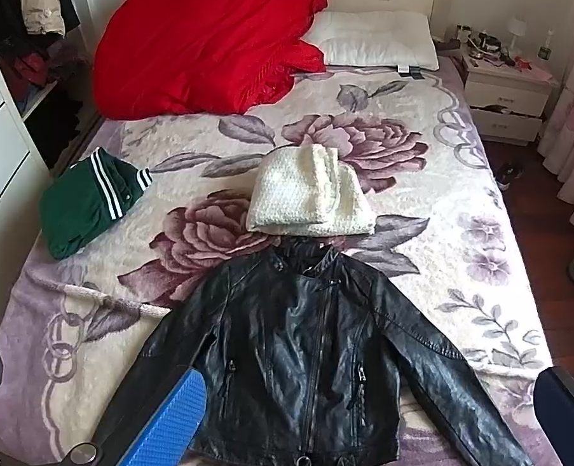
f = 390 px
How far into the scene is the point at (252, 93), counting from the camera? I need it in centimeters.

131.6 cm

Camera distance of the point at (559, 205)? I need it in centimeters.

150.0 cm

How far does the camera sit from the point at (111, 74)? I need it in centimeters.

132.2 cm

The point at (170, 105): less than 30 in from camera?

nope

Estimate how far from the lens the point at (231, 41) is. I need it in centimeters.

126.6 cm

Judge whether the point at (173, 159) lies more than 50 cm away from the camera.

yep

